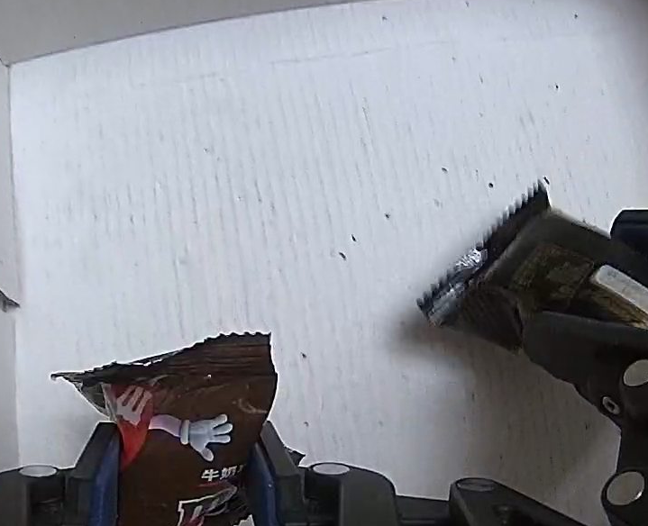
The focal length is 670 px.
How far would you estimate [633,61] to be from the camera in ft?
0.808

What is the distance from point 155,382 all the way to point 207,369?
0.012 metres

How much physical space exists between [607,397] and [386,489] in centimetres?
6.4

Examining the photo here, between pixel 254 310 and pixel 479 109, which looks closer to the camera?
pixel 254 310

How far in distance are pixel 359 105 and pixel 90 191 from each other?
0.321 feet

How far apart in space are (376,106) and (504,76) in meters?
0.052

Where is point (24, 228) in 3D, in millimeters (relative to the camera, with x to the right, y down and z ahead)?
(-102, -12, 216)

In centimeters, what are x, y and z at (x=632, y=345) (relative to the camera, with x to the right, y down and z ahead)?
(6.5, 1.6, 13.0)

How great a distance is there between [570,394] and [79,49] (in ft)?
0.700

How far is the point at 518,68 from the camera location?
0.793 feet

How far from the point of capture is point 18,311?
0.681 feet

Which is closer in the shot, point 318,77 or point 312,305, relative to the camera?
point 312,305

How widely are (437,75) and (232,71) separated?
0.074m

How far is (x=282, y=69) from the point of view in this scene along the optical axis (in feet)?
0.776

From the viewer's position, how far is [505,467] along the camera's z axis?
0.202 metres

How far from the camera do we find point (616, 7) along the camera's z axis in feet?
0.829

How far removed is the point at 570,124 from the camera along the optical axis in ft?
0.776

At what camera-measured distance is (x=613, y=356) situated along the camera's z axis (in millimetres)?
136

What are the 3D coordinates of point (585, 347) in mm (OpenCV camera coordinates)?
(59, 18, 144)

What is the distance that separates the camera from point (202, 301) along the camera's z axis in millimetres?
212
